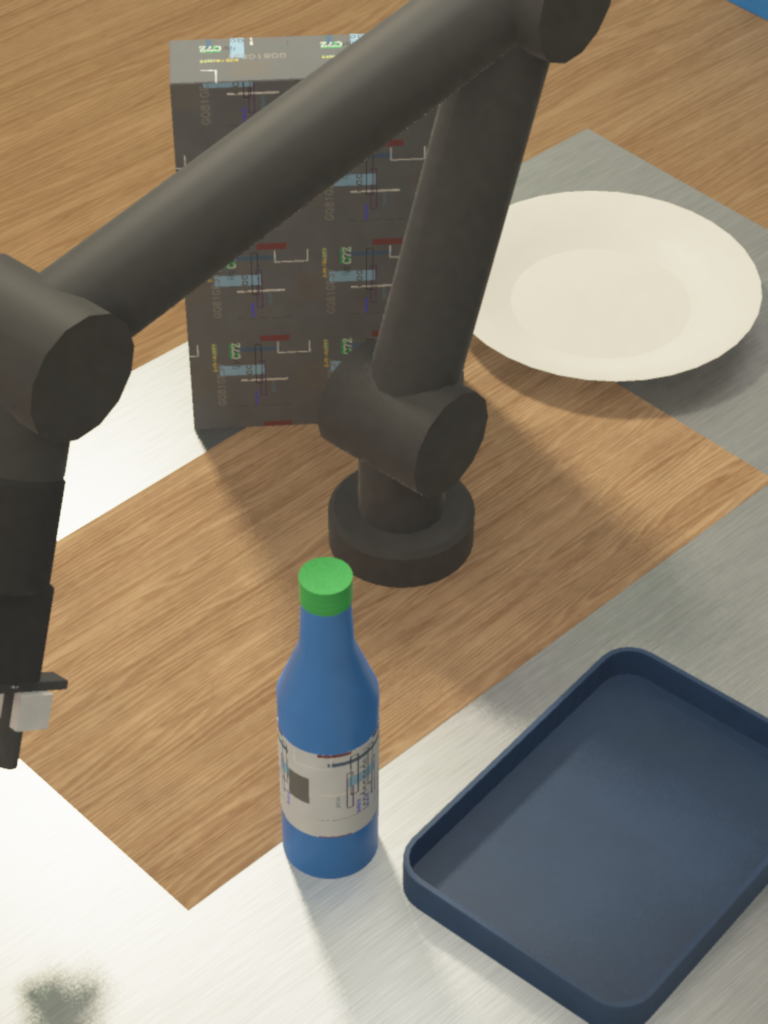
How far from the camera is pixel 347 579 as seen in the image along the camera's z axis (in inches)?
47.76

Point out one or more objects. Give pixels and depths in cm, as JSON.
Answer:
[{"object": "plate", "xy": [615, 287], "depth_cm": 178.7}]

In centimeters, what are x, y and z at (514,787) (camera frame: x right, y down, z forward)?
(8.3, 17.5, 140.1)

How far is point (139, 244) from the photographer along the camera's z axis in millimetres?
1230

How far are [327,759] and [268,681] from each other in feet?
0.669

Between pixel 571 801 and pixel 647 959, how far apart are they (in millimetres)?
126

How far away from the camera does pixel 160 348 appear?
3042 mm

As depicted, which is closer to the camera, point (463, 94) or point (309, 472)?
point (463, 94)

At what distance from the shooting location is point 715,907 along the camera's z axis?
1332 millimetres

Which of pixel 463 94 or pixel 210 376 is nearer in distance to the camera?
pixel 463 94

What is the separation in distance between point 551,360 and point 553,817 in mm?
446

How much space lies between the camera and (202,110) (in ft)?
4.828

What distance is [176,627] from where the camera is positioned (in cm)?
150.8

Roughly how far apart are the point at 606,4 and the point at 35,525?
48.6cm

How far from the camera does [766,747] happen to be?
142.6cm

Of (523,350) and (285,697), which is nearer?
(285,697)

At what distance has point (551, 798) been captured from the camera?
1.394 meters

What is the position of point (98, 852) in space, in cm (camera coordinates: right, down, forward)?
(-17.7, 21.1, 136.5)
